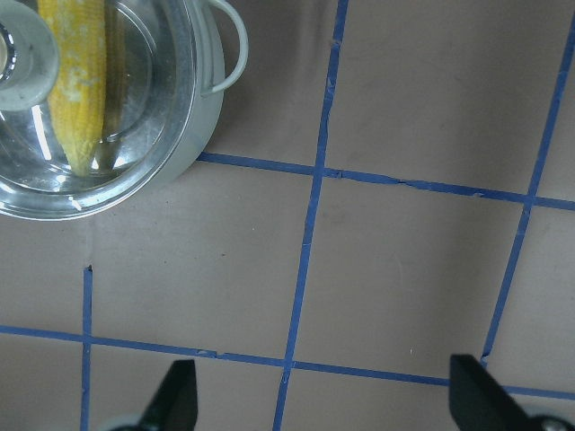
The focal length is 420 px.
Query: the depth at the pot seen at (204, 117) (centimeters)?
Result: Roughly 35 cm.
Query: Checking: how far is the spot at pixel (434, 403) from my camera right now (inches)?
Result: Roughly 21 in.
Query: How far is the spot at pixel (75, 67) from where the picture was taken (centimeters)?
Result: Roughly 34 cm.
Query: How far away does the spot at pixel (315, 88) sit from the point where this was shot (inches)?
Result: Roughly 17 in.
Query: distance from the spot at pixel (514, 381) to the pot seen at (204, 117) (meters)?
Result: Roughly 0.48 m.
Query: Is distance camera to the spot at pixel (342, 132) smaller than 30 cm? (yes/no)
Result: No.
